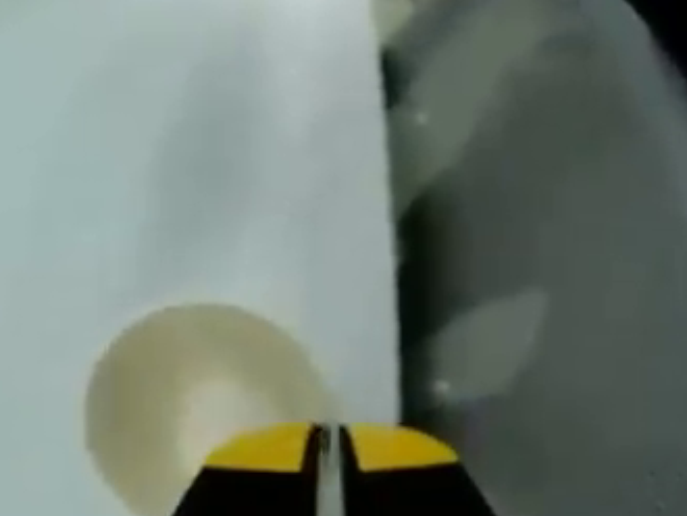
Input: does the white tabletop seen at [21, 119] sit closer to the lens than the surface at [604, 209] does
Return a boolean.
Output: false
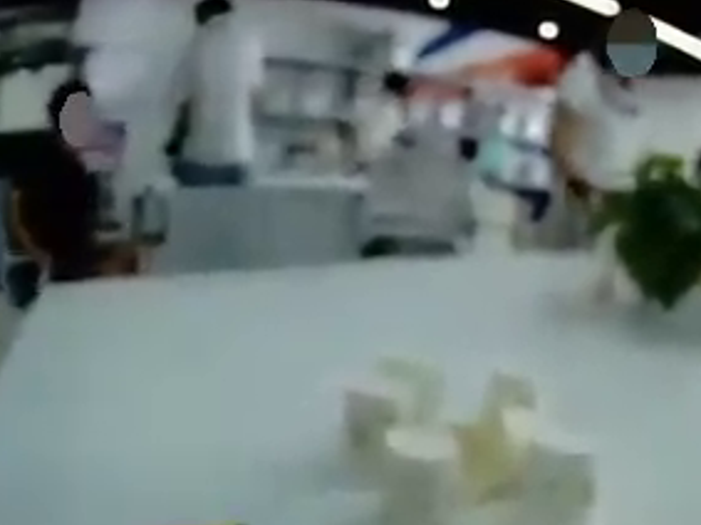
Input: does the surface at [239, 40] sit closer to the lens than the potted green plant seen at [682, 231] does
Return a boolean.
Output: false
